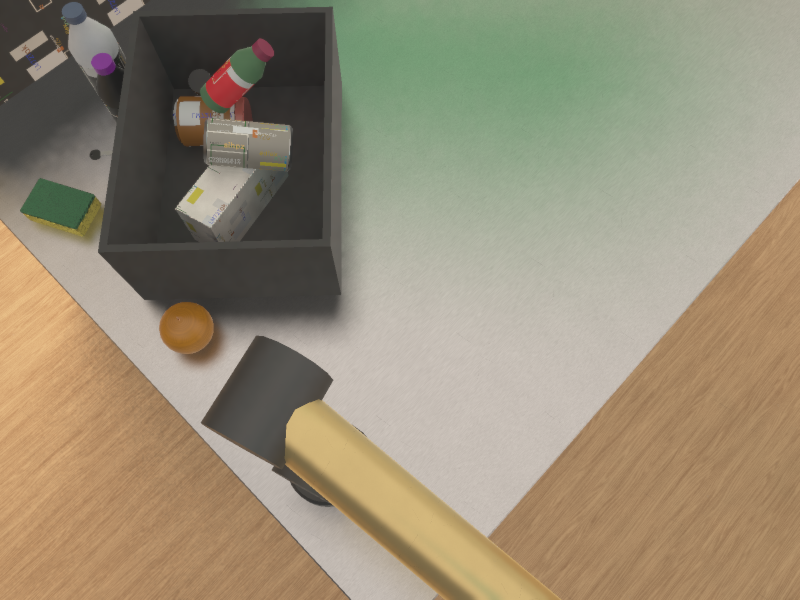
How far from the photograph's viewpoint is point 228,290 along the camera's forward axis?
1002mm

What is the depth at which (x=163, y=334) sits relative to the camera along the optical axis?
947 mm

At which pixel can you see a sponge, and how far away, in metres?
(61, 207), 1.050 metres

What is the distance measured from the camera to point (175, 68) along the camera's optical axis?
111.7 centimetres

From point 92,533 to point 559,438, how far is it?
125.9cm

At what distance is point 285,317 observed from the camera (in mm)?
1018

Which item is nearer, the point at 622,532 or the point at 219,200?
the point at 219,200

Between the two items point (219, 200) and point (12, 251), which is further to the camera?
point (12, 251)

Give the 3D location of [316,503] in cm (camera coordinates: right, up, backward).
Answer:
(-11.0, -26.8, -89.0)

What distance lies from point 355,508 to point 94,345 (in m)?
1.480

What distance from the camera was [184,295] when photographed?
3.331ft

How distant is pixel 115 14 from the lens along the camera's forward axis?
4.555ft

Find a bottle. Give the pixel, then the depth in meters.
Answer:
[236,76], 0.982 meters

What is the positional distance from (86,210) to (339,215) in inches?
15.58

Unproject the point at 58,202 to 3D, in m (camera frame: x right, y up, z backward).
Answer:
(-0.533, 0.152, -1.053)

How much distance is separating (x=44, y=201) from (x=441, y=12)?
753 mm

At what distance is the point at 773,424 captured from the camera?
174.7cm

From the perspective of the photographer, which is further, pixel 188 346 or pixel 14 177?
pixel 14 177

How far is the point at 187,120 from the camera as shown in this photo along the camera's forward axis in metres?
1.057
